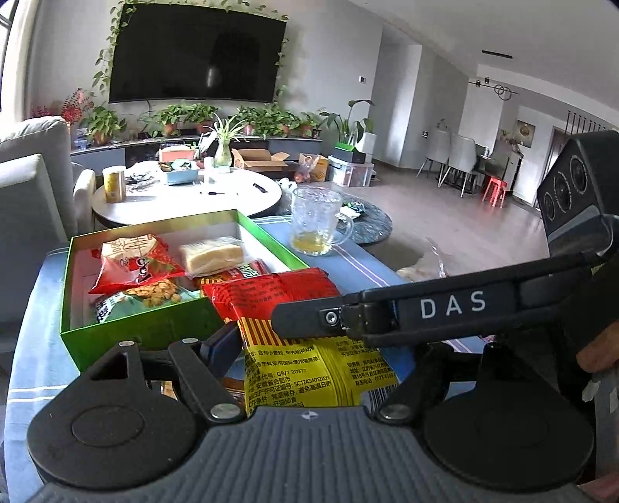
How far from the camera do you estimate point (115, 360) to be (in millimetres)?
78

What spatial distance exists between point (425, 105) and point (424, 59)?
779 mm

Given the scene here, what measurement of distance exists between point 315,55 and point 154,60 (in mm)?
1665

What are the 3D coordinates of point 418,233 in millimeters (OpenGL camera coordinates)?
(898, 217, -2280)

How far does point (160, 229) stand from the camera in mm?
388

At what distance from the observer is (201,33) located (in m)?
1.802

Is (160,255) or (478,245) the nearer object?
(160,255)

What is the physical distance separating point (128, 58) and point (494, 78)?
17.368 feet

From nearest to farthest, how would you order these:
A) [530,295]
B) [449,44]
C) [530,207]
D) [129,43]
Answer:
1. [530,295]
2. [129,43]
3. [449,44]
4. [530,207]

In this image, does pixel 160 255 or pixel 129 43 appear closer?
pixel 160 255

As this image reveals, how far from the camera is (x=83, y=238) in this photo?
31.5 centimetres

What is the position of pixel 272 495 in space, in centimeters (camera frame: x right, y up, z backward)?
(-0.6, -4.0, -3.7)

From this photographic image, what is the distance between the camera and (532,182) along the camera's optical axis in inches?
170.35

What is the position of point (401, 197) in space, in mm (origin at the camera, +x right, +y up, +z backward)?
(1036, 701, -3109)

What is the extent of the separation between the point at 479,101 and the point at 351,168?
3.655m

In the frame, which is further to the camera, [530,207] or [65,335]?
[530,207]

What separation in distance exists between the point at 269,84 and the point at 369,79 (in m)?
1.465

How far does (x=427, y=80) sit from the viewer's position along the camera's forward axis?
362.5 centimetres

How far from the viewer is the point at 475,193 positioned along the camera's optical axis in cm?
424.9

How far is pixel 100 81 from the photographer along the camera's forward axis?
1.530m

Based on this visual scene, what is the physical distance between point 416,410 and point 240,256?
323mm

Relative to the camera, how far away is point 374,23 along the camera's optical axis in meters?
2.669

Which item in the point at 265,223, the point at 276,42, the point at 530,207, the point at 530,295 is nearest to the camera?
the point at 530,295
